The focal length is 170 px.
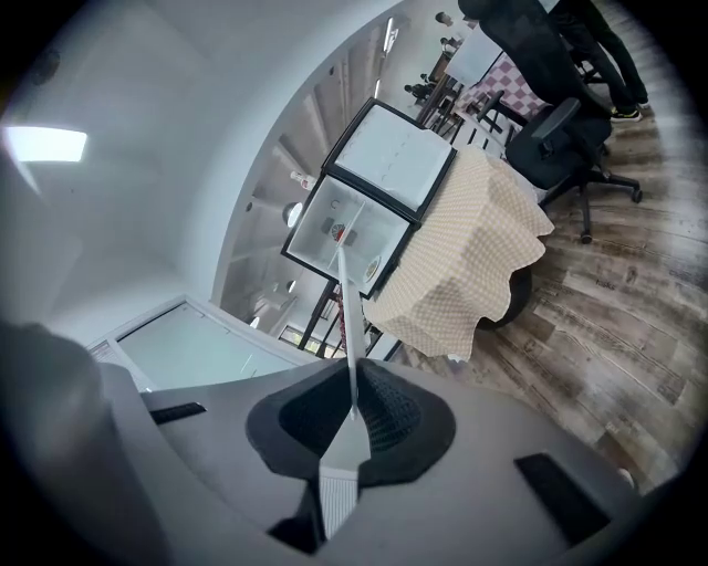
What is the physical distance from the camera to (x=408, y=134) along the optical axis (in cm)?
55.4

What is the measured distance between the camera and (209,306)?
156.5 centimetres

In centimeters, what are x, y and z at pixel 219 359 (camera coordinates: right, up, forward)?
(-131.1, -74.7, 124.7)

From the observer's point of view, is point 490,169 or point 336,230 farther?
point 336,230

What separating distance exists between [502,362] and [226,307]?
4.90 meters

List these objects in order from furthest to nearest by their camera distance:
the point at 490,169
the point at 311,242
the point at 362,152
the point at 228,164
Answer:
1. the point at 228,164
2. the point at 311,242
3. the point at 362,152
4. the point at 490,169

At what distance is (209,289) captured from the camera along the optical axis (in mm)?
1585

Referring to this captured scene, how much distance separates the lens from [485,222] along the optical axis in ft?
1.21

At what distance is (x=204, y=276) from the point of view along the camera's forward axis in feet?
5.09

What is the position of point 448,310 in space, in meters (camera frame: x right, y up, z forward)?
(0.296, -0.092, 0.497)

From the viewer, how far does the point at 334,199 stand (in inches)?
33.84

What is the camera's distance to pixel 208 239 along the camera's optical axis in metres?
1.44

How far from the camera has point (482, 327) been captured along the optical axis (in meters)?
0.90

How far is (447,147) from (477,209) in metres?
0.42

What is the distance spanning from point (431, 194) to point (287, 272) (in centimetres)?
463.5

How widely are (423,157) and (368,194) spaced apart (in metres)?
0.28

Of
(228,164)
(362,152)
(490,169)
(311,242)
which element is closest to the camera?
(490,169)

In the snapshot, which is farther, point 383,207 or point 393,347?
point 393,347

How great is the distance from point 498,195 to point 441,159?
349 mm

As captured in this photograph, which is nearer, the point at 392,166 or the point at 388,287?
the point at 392,166

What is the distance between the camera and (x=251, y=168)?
50.31 inches

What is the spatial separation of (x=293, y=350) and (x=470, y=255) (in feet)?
6.08

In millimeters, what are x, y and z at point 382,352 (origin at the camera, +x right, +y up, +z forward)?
(305, -847, 1911)
